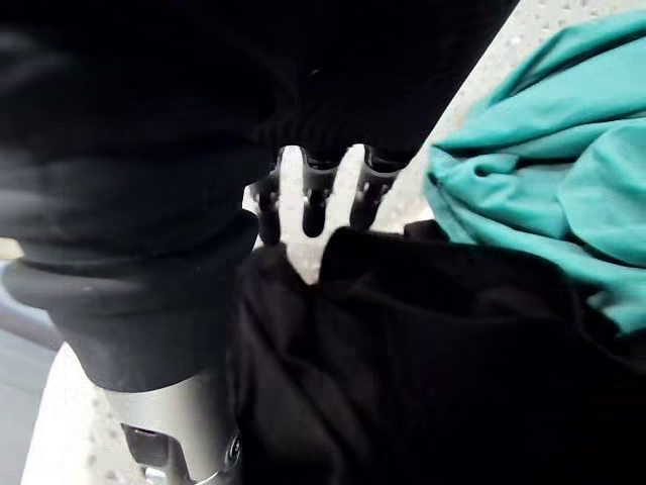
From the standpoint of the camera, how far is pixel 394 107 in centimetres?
7.0

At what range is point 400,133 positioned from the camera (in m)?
0.079

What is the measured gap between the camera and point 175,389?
74 mm

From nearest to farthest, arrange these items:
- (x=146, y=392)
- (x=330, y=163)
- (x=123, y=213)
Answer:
(x=123, y=213), (x=146, y=392), (x=330, y=163)

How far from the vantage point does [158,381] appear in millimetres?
72

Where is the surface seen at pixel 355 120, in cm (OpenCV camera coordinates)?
(1.0, -3.1, 7.1)

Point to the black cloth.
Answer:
(424, 344)

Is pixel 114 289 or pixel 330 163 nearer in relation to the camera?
pixel 114 289

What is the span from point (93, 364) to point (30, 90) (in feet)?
0.181

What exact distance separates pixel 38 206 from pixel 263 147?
41mm

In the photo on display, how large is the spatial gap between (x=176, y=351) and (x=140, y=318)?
0.012 m

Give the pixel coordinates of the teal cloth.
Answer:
(545,202)

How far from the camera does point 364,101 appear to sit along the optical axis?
6.6 centimetres

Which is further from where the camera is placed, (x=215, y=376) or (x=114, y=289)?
(x=215, y=376)

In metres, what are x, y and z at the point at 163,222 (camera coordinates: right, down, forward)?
(-0.027, -0.006, 0.055)

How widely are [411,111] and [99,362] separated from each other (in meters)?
0.091

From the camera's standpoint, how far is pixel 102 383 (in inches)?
2.90

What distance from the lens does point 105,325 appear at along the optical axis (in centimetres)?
6.3

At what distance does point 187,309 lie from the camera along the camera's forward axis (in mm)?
67
